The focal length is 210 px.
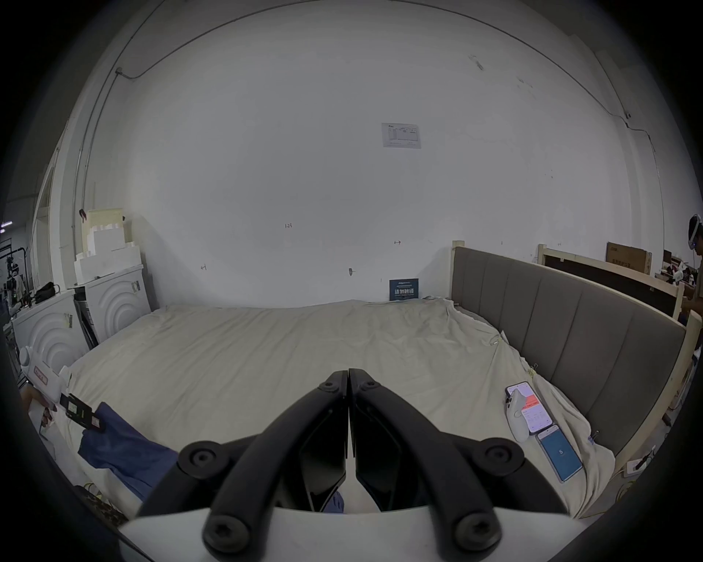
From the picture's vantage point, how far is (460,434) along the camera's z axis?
1.070ft

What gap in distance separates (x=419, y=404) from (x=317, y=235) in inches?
37.68

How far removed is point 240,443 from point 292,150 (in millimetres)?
1276

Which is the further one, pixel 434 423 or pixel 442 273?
pixel 442 273

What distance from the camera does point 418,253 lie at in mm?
1154

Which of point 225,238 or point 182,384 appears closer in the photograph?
point 182,384

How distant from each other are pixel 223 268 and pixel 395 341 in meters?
1.110

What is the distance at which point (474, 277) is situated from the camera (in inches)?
33.01

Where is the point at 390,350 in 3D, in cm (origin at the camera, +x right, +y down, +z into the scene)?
(13.2, 23.5, 67.4)

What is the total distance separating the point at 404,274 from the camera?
3.888 ft

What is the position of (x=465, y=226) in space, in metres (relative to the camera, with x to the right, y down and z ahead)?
(0.689, -0.333, 1.114)

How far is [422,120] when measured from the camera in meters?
0.951

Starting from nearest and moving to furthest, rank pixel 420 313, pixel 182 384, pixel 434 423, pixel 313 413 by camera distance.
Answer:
1. pixel 313 413
2. pixel 434 423
3. pixel 182 384
4. pixel 420 313

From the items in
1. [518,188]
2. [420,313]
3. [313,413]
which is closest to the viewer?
[313,413]

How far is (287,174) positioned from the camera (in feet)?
3.401

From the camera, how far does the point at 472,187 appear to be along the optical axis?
105.2cm

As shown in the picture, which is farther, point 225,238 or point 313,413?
point 225,238

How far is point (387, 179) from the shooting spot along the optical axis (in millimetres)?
1052

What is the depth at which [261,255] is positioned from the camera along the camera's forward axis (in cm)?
114.7

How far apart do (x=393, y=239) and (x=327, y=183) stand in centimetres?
47.8

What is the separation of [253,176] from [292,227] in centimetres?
40.1

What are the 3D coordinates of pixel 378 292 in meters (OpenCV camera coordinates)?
(0.155, 0.064, 1.208)

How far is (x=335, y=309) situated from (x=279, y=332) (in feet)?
1.103
